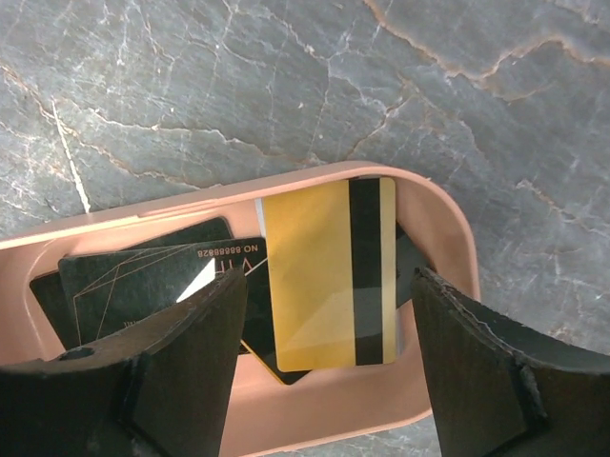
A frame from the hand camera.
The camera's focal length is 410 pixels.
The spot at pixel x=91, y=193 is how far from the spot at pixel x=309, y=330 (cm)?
10.8 centimetres
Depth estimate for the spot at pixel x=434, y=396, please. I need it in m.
0.115 metres
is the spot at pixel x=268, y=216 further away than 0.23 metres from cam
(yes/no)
No
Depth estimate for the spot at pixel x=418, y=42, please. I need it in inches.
6.5 inches
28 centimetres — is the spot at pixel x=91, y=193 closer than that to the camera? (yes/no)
Yes
